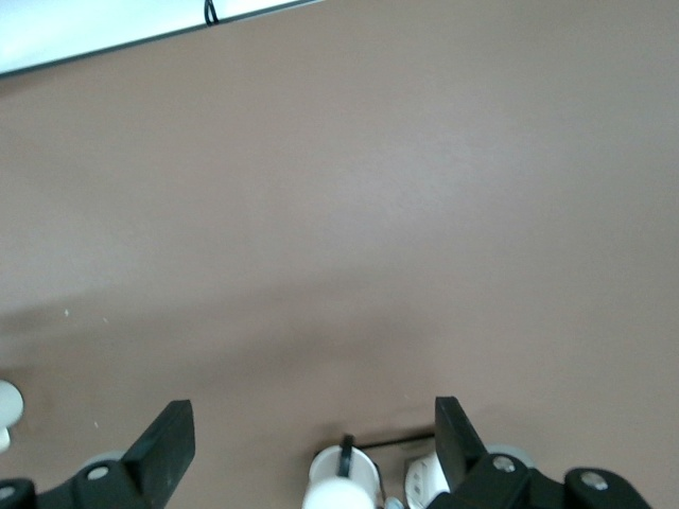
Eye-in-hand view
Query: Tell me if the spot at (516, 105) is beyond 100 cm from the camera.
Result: no
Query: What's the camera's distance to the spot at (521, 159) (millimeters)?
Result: about 583 mm
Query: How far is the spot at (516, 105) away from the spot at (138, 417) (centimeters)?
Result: about 74.2 cm
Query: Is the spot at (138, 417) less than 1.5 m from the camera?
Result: yes
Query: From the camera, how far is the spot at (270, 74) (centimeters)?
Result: about 59.2 cm
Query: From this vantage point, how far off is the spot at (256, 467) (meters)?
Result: about 0.644 m
